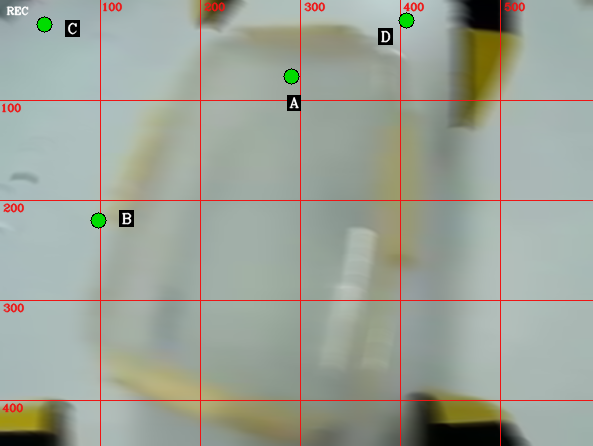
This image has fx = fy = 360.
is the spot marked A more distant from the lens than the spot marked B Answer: Yes
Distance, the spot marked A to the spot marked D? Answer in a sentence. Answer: The distance separating the spot marked A and the spot marked D is roughly 0.124 m.
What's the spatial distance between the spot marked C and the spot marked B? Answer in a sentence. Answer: The segment joining the spot marked C and the spot marked B has a length of 0.510 m.
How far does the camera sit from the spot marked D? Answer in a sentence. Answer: In this image, the depth of the spot marked D is roughly 0.268 m.
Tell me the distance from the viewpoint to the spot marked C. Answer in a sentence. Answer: From the lens, the spot marked C is about 0.440 m away.
